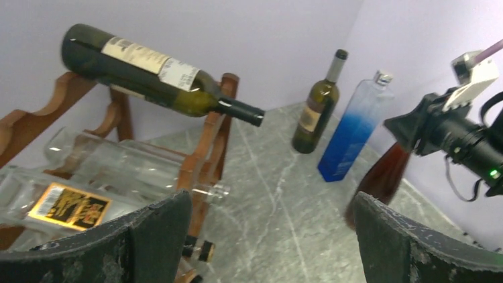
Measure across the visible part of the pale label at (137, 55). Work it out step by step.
Physical size ≈ 8.0 cm
Edge pixels: (105, 43), (162, 65)
Apparent size = √((162 - 105)² + (65 - 43)²) = 61 px
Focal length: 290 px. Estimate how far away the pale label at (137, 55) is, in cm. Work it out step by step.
Distance = focal length × physical size / apparent size = 290 × 8.0 / 61 = 38.0 cm
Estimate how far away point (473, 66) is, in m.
0.364
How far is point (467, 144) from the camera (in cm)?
38.3
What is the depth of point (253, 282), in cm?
53.4
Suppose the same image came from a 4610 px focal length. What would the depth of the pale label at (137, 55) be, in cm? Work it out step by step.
Distance = focal length × physical size / apparent size = 4610 × 8.0 / 61 = 604.6 cm
